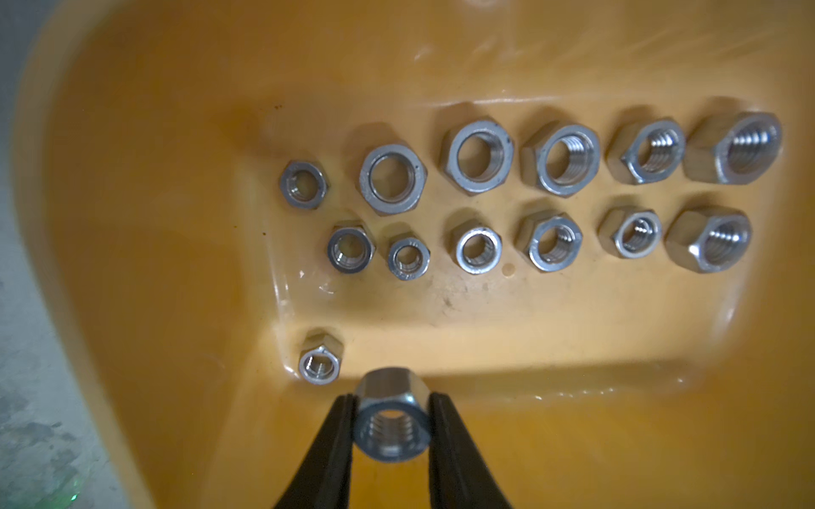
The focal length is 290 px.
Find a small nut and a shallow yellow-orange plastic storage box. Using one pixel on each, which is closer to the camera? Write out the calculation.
Small nut: at (629, 232), depth ≈ 11.9 cm
Shallow yellow-orange plastic storage box: at (626, 377), depth ≈ 14.4 cm
Compare the depths: 11.9 < 14.4
Closer to the camera: small nut
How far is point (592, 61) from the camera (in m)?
0.102
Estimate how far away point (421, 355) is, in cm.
13.7
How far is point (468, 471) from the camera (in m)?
0.063
